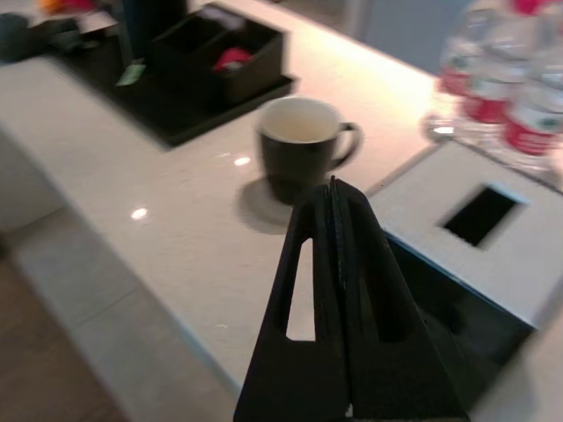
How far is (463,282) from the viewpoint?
252mm

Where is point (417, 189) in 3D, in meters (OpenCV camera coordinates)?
(0.094, -0.015, 0.311)

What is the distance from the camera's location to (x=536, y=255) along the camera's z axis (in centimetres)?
26.5

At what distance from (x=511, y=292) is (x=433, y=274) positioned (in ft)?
0.141

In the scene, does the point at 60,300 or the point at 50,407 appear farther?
the point at 60,300

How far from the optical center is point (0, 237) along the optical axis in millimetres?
1611

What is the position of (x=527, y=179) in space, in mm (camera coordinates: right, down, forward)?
(183, -23, 329)

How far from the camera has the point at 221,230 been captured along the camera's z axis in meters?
0.489

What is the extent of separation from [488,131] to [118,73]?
0.554 metres

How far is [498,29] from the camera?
0.505 meters

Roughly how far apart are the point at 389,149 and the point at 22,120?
506 mm

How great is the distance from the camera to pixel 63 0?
35.10 inches

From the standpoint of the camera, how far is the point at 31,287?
1463 mm

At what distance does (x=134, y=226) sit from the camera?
1.596ft

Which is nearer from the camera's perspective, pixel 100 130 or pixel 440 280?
pixel 440 280

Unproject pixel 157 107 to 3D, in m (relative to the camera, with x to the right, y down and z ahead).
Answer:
(-0.178, -0.148, 0.650)

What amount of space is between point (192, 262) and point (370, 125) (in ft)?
1.125

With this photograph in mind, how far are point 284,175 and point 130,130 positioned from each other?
0.256 meters

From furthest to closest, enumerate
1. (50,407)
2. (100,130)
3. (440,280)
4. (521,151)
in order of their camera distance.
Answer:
(50,407)
(100,130)
(521,151)
(440,280)

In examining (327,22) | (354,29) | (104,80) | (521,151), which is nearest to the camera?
(521,151)

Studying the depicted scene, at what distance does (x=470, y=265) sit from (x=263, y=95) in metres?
0.475

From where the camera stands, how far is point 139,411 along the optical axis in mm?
1193

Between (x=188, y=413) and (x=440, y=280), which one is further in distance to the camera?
(x=188, y=413)
